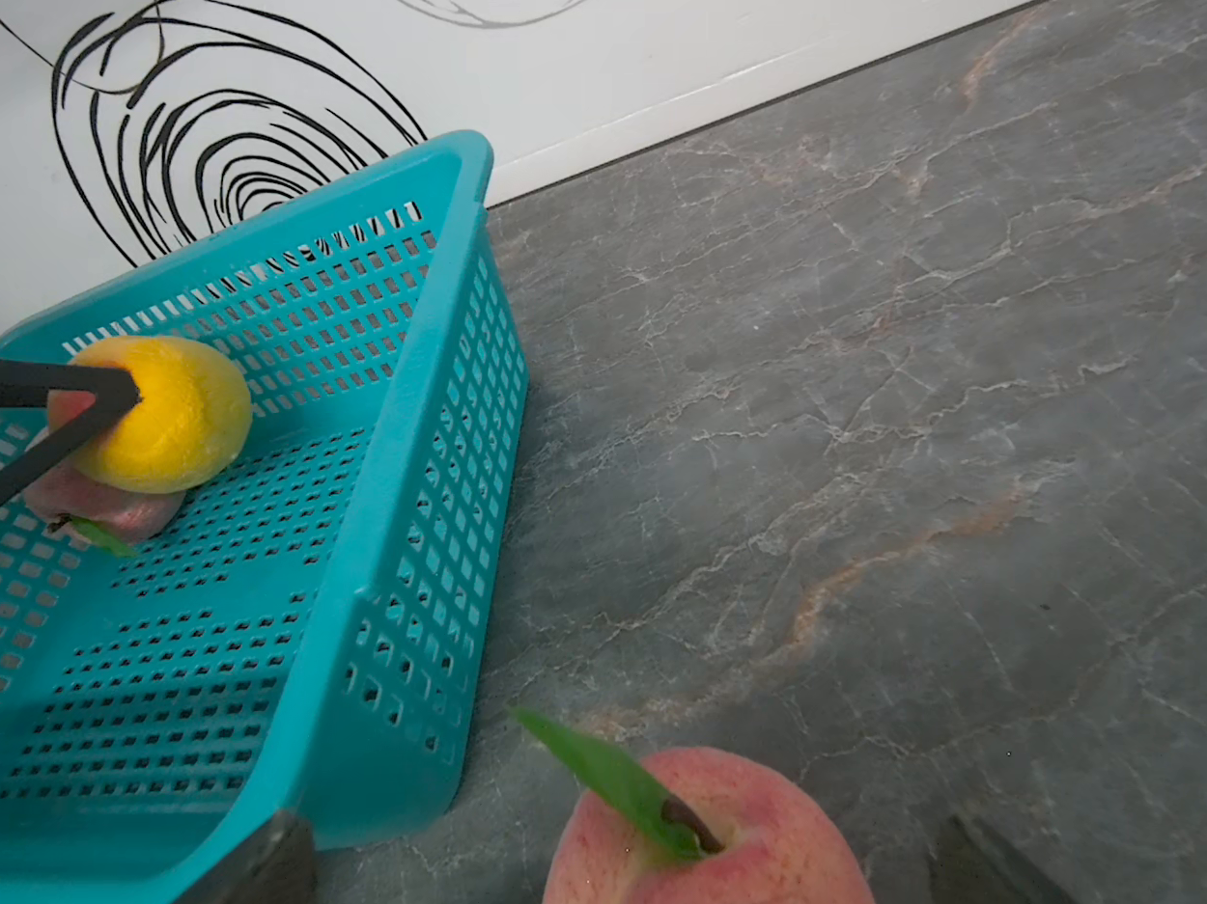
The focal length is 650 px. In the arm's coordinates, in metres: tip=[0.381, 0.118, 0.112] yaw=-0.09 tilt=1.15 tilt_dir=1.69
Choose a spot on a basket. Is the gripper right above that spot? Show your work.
Basket: at (16, 721)
Spot straight below the gripper: (744, 817)
Error right in the image ~ -0.390 m
Error up in the image ~ 0.056 m
Image right, in the arm's axes = (cos(yaw), sin(yaw)) = (cos(-0.09), sin(-0.09)) = (0.996, -0.090)
Image up, in the arm's axes = (-sin(yaw), cos(yaw)) = (0.090, 0.996)
Move = error right * image right + error up * image up = -0.390 * (0.996, -0.090) + 0.056 * (0.090, 0.996) = (-0.383, 0.091) m
Goal = tip + move = (0.381, 0.118) + (-0.383, 0.091) = (-0.002, 0.209) m
Distance to move = sqrt((-0.383)**2 + 0.091**2) = 0.394 m
Lined up (within 0.02 m)? 0.394 >= 0.02, so no
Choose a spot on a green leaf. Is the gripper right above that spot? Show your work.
Green leaf: at (87, 528)
Spot straight below the gripper: (744, 817)
Error right in the image ~ -0.348 m
Error up in the image ~ 0.136 m
Image right, in the arm's axes = (cos(yaw), sin(yaw)) = (cos(-0.09), sin(-0.09)) = (0.996, -0.090)
Image up, in the arm's axes = (-sin(yaw), cos(yaw)) = (0.090, 0.996)
Move = error right * image right + error up * image up = -0.348 * (0.996, -0.090) + 0.136 * (0.090, 0.996) = (-0.334, 0.167) m
Goal = tip + move = (0.381, 0.118) + (-0.334, 0.167) = (0.047, 0.285) m
Distance to move = sqrt((-0.334)**2 + 0.167**2) = 0.373 m
Lined up (within 0.02 m)? 0.373 >= 0.02, so no
